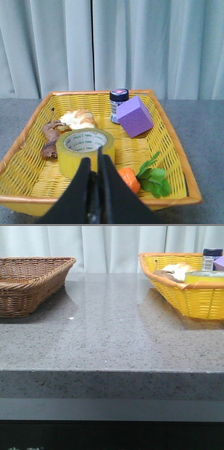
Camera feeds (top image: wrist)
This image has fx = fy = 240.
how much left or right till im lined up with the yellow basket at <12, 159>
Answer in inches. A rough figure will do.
5 in left to line up with the yellow basket at <12, 159>.
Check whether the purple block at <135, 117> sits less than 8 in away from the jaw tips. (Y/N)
N
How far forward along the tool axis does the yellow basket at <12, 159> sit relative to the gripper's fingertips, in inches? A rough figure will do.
Around 10 in forward.
